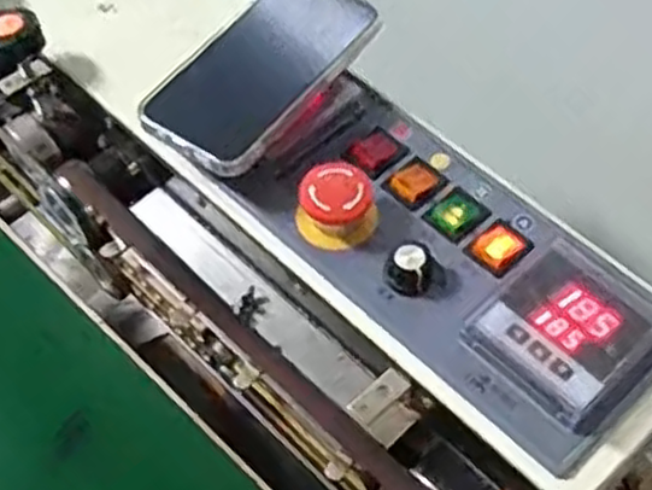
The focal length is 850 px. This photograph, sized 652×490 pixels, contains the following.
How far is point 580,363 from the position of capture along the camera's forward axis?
1.363 feet

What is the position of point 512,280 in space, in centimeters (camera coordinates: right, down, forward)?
(9.8, 2.0, 44.1)

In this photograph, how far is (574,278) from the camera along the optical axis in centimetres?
44.1

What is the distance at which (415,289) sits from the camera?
44.5 cm

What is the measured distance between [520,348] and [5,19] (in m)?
0.360

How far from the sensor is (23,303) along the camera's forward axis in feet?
2.032

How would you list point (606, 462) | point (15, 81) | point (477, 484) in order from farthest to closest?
1. point (15, 81)
2. point (477, 484)
3. point (606, 462)

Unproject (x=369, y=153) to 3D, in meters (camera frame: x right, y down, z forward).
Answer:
(0.026, -0.051, 0.510)

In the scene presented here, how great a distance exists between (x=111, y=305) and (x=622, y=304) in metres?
0.515

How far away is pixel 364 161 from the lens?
0.508 m

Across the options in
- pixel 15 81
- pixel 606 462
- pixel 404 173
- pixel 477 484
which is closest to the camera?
pixel 606 462

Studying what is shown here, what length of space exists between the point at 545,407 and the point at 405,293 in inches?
3.69

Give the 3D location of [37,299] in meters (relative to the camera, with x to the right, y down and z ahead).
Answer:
(-0.208, 0.042, 0.620)

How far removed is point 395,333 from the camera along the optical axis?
449 mm

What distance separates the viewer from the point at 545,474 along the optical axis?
396 millimetres

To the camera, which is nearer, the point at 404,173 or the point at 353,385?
the point at 353,385

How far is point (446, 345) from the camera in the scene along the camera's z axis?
0.432m

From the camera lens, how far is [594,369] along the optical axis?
0.414 meters

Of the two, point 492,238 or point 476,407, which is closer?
point 476,407

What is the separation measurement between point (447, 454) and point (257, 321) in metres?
0.133

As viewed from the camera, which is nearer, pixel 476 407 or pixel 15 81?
pixel 476 407

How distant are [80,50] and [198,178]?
144 mm
